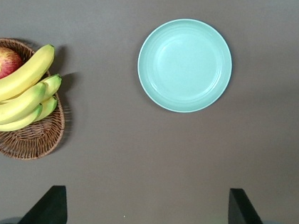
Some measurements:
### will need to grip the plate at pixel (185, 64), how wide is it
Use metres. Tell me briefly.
Best guess: 0.201 m.

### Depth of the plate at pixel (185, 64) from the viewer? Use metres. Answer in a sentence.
The camera is 0.607 m from the plate at pixel (185, 64).

